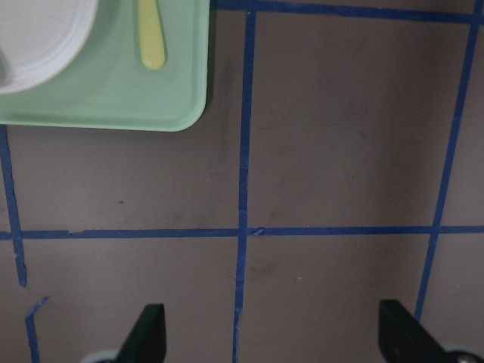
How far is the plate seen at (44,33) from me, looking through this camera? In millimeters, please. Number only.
320
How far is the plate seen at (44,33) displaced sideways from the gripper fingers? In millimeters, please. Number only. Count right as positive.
-196
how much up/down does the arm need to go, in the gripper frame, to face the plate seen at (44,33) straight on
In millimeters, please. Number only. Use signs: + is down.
-177
